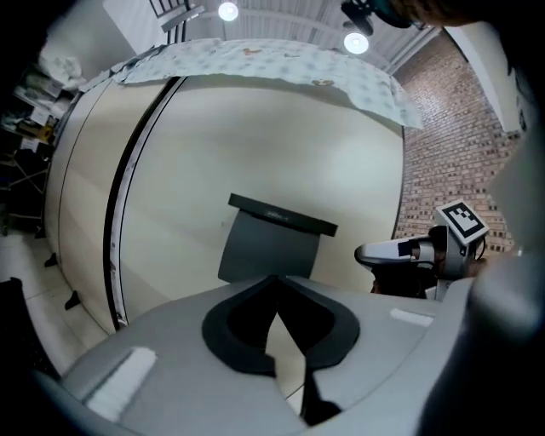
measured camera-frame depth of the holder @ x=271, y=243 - 18 centimetres.
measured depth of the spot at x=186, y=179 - 31 centimetres.
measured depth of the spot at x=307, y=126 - 29 centimetres.
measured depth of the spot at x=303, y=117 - 29 centimetres.
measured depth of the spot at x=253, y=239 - 18 centimetres.
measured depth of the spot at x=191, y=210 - 30 centimetres.
